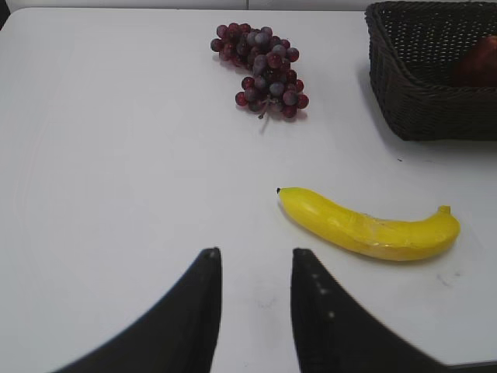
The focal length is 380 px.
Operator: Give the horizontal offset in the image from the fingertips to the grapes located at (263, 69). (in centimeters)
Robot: I'd say 1.3 centimeters to the right.
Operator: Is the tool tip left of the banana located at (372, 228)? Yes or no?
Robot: yes
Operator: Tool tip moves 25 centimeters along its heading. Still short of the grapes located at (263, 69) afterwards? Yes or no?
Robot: yes
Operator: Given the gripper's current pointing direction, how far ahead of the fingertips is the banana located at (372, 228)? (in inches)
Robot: Around 7.5 inches to go.
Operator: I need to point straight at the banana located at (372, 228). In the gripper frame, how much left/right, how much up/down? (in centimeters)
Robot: You'd move 10.3 centimeters to the right and 9.0 centimeters down.
